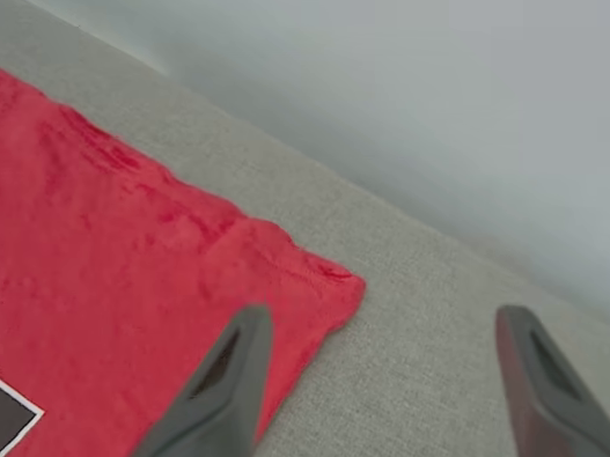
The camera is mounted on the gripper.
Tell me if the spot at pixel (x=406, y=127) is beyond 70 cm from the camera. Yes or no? no
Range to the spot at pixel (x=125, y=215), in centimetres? 34.4 cm
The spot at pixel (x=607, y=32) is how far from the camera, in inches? 14.1 in
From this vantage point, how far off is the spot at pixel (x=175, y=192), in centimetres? 36.1 cm
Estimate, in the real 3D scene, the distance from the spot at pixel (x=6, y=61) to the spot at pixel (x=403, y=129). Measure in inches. 11.9 in
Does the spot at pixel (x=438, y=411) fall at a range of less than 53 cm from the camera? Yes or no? yes
